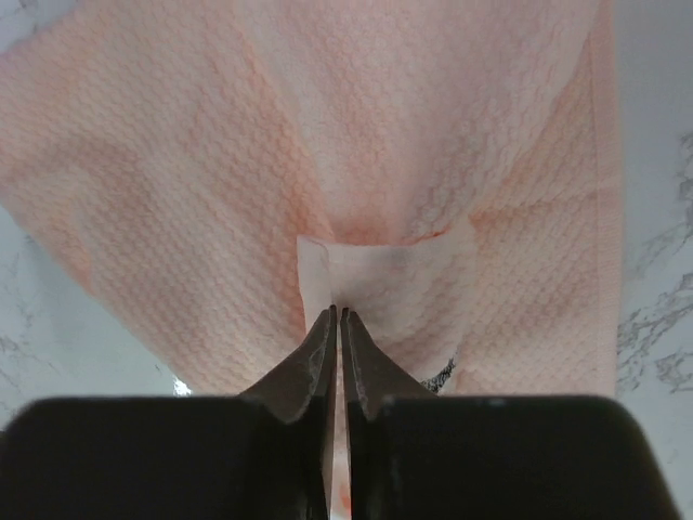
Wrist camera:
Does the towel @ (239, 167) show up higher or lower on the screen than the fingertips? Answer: higher
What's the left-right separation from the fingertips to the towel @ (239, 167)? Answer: 3.6 cm left
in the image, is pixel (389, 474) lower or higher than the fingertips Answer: lower
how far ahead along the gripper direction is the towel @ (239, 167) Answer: 4.6 cm
